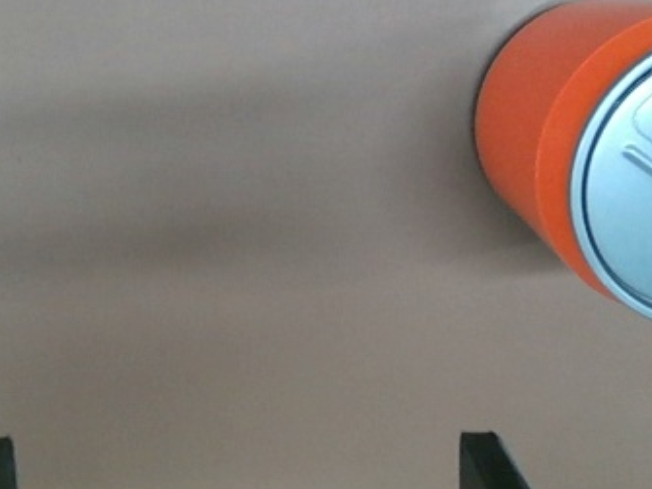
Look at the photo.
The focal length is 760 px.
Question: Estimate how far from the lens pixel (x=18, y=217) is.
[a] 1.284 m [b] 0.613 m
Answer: [b]

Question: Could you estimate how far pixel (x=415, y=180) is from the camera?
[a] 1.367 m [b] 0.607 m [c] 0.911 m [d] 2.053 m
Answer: [b]

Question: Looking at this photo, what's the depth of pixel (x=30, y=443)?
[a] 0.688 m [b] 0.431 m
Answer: [a]

